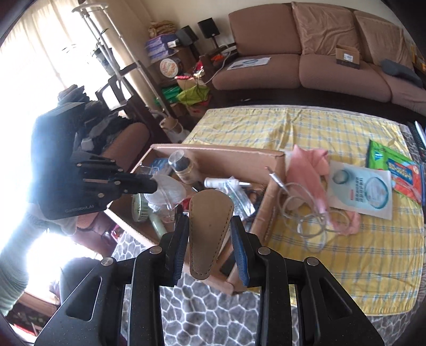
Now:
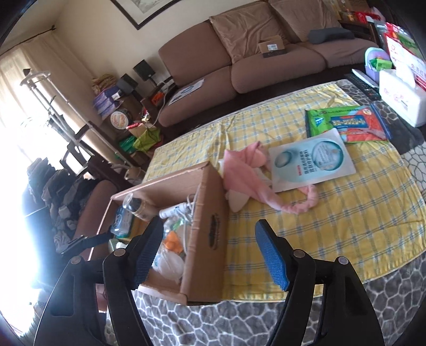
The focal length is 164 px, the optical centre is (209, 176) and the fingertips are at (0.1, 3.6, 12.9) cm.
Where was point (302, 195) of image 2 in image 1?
[347, 218]
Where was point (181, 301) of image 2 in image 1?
[226, 290]
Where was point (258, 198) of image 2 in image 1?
[312, 205]
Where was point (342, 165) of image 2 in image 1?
[385, 207]
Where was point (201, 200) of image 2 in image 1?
[272, 191]
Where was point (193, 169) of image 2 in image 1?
[265, 153]
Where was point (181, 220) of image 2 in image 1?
[230, 196]
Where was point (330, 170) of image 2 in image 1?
[374, 207]
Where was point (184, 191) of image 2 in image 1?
[241, 168]
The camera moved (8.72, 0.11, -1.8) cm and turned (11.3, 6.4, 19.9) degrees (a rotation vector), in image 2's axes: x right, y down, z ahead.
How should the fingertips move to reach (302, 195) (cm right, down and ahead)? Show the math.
Match in image 1: (347, 218)
Lens distortion: too large to triangulate
Depth ≈ 25.4 cm
Right of the camera ≈ 16.5 cm
Down from the camera ≈ 3.4 cm
From the fingertips = (right, down, depth) − fingertips = (16.5, 3.4, 25.4) − (0.1, 3.6, 12.9) = (16.4, -0.2, 12.5) cm
Is that point where the fingertips would close? no
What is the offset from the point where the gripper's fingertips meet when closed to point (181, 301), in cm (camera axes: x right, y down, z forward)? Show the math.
Match in image 1: (226, 290)
Lens distortion: too large to triangulate
Depth ≈ 15.2 cm
Right of the camera ≈ -3.3 cm
Down from the camera ≈ 15.0 cm
From the fingertips = (right, down, depth) − fingertips = (-3.3, 15.0, 15.2) − (0.1, 3.6, 12.9) = (-3.4, 11.4, 2.3) cm
Is that point where the fingertips would close? no
